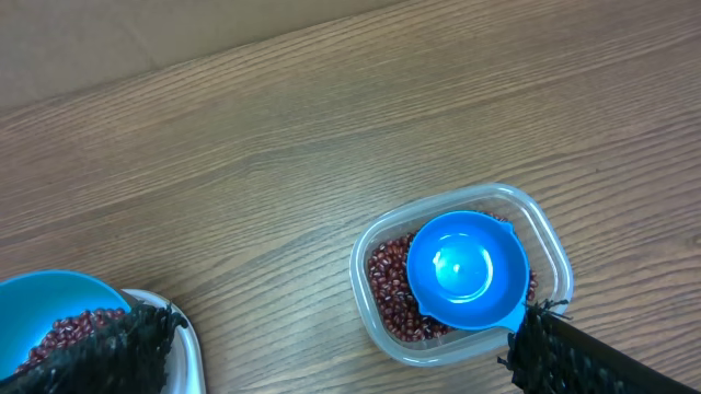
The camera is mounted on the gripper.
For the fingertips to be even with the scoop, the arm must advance 16.8cm.
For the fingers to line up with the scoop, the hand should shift 9.6cm right.
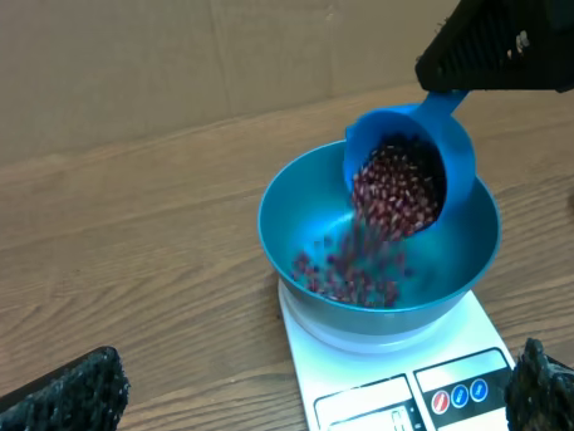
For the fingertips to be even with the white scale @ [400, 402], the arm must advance 12.6cm.
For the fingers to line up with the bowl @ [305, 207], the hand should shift 1.6cm left.
